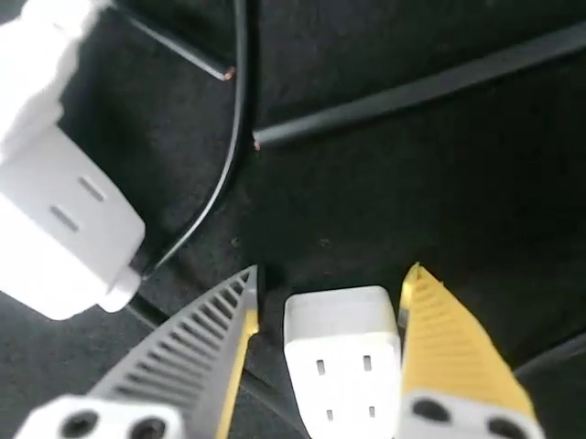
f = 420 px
Report the depth value at point <16, 401>.
A: 14.6 centimetres B: 8.4 centimetres
Answer: A
Am I right that point <240, 254> is closer to the camera than point <570, 123>, or not?
A: Yes B: No
Answer: B
For this image, determine the depth of point <55, 153>.
A: 18.9 centimetres B: 8.9 centimetres C: 4.2 centimetres D: 2.0 centimetres
Answer: B
I want to know how far point <560, 33> is from the camera.
A: 23.2 centimetres B: 8.0 centimetres C: 4.7 centimetres D: 13.6 centimetres
Answer: B
